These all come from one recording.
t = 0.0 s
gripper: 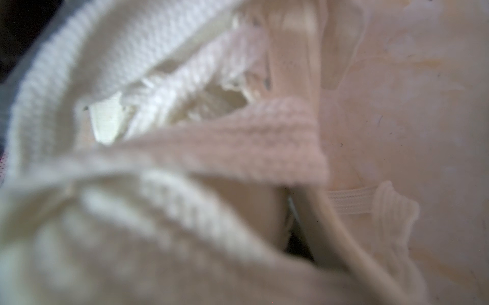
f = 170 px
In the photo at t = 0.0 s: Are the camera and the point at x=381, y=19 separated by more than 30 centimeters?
no
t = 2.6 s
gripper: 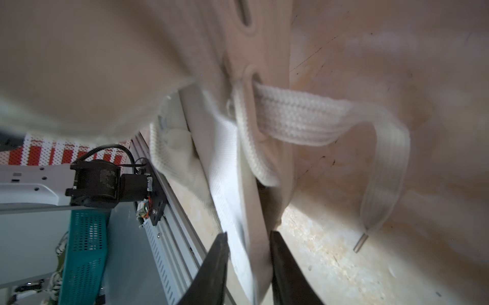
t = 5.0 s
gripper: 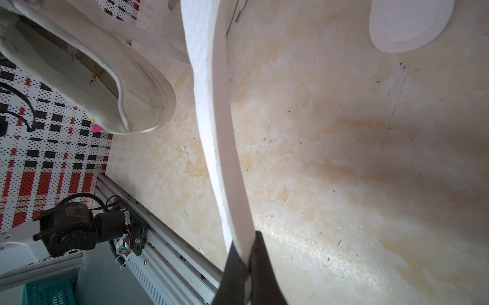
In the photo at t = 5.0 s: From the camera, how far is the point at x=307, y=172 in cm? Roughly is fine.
21 centimeters
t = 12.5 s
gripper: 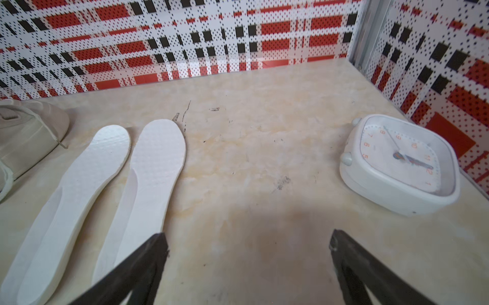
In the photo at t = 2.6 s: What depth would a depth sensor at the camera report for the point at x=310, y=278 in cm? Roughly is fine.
16 centimeters
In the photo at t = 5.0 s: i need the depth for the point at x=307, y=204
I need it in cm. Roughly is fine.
21 centimeters
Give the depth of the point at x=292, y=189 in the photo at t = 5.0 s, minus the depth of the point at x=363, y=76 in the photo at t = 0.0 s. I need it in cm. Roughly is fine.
8 centimeters
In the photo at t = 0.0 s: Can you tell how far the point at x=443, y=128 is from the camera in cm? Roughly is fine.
12 centimeters
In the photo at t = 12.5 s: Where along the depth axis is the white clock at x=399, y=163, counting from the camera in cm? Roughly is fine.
16 centimeters
